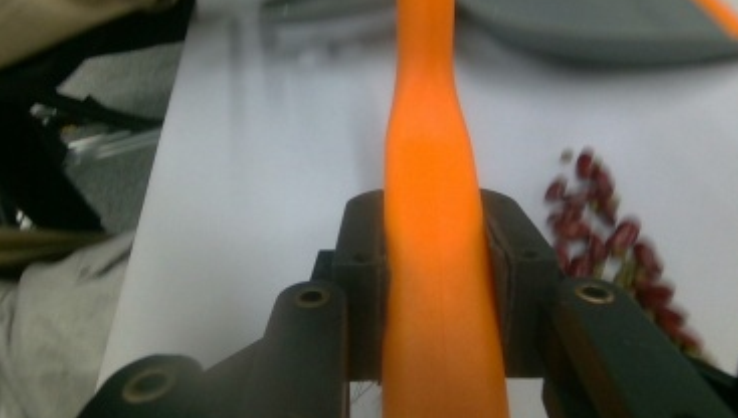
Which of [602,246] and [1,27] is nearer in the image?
[602,246]

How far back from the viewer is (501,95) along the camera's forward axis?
0.226m

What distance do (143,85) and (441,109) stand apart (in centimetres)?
174.3

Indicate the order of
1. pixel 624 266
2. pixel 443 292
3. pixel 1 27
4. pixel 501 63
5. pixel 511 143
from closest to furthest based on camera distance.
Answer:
pixel 443 292 < pixel 624 266 < pixel 511 143 < pixel 501 63 < pixel 1 27

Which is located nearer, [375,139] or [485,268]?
[485,268]

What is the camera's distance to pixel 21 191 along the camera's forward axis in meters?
0.423

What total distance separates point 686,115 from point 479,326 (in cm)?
18.7

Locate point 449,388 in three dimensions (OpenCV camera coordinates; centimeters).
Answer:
(1.3, 2.9, 6.9)

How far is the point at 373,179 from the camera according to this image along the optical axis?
21.0cm

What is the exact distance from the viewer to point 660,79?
0.210m

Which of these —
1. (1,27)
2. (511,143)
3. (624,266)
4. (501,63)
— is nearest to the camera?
(624,266)

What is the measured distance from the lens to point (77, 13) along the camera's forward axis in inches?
10.93

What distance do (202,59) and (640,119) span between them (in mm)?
267

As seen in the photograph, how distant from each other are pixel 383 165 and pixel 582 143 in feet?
0.308

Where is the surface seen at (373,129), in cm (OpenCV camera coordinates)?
(0.2, -4.2, 22.9)

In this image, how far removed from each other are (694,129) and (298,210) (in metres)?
0.185

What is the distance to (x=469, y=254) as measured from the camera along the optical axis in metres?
0.082

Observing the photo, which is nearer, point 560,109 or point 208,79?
point 560,109

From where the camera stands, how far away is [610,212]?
174 millimetres

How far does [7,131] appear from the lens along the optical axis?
15.04 inches

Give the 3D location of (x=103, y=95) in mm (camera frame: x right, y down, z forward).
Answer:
(-944, -406, 1586)

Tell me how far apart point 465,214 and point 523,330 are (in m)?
0.024

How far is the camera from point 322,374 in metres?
0.054
